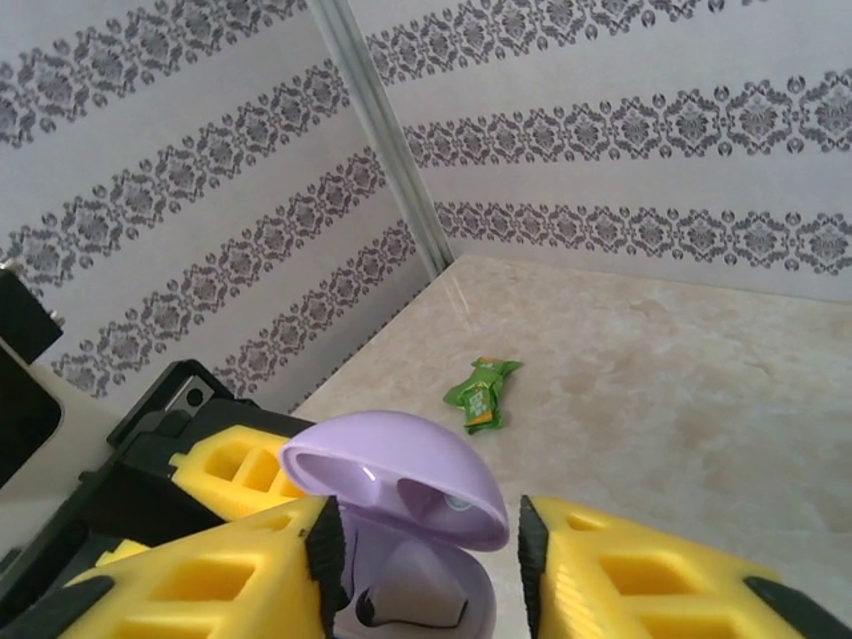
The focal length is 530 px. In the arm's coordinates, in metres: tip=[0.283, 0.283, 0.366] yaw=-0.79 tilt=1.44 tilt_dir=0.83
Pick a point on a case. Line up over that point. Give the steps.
Case: at (400, 594)
Going straight down, the gripper lands at: (429, 522)
Offset right in the image ≈ -0.014 m
Offset up in the image ≈ 0.000 m
Image right, in the arm's axes = (cos(yaw), sin(yaw)) = (cos(-0.79), sin(-0.79)) = (0.704, -0.710)
Image up, in the arm's axes = (-sin(yaw), cos(yaw)) = (0.710, 0.704)
Move = offset right × image right + offset up × image up = -0.014 × (0.704, -0.710) + 0.000 × (0.710, 0.704) = (-0.010, 0.010) m
Target = tip + move = (0.283, 0.283) + (-0.010, 0.010) = (0.273, 0.293) m
Length of the move = √((-0.010)² + 0.010²) = 0.014 m
Lined up already (within 0.02 m)? 0.014 < 0.02, so yes
